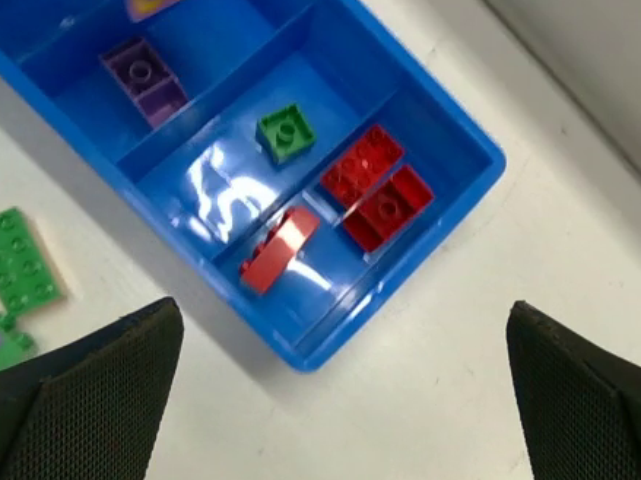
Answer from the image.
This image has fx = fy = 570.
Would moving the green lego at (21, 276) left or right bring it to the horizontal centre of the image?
Right.
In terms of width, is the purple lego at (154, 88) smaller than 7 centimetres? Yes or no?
Yes.
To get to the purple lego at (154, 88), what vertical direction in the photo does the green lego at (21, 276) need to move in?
Up.
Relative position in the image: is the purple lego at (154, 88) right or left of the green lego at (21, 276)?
Right.
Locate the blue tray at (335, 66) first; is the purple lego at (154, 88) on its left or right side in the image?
Left.
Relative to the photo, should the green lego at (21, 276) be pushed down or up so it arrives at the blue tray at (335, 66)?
Up.
